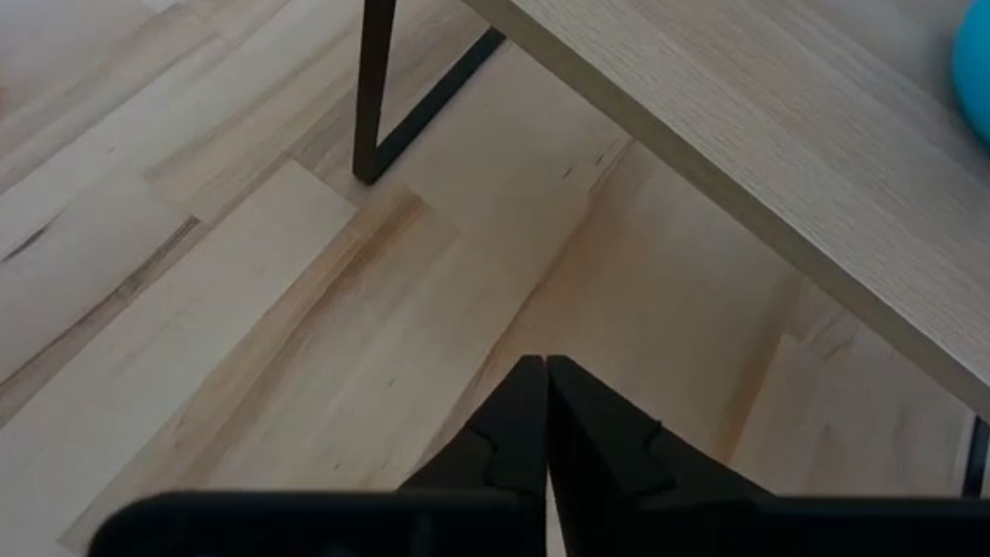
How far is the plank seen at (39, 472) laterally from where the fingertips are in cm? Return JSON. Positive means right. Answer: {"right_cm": -18.6}
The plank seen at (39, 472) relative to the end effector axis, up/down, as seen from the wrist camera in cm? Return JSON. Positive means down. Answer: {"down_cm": 8.3}
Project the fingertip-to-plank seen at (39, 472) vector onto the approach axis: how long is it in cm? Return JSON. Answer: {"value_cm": 7.9}
